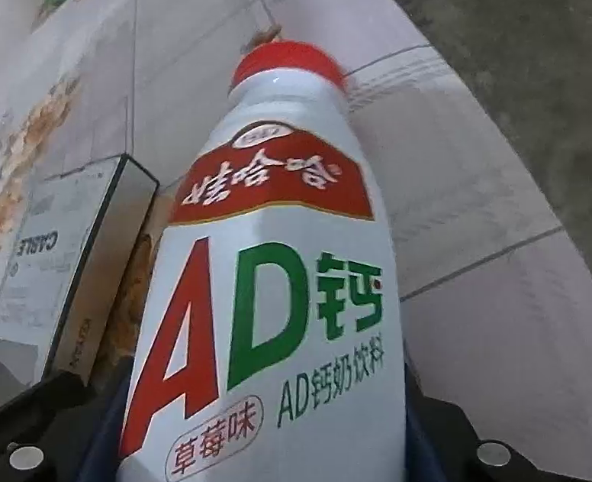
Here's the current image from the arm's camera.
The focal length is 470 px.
What's the 3D distance the spot at (271, 255) to the spot at (69, 383)?
(1) 55 mm
(2) 29 mm
(3) 105 mm
(4) 198 mm
(3) 105 mm
How far from the camera would you say the spot at (229, 308) is?
(1) 167 mm
(2) 86 mm
(2) 86 mm
Which object, the spot at (447, 37) or the spot at (74, 375), has more distance to the camera?
(1) the spot at (74, 375)
(2) the spot at (447, 37)
(2) the spot at (447, 37)
How far into the scene is the spot at (123, 331), counting from the camera?
(1) 302 mm
(2) 172 mm
(3) 530 mm
(2) 172 mm
What depth does the camera see the spot at (271, 255) at?
(1) 91 mm
(2) 51 mm
(3) 161 mm
(1) 91 mm
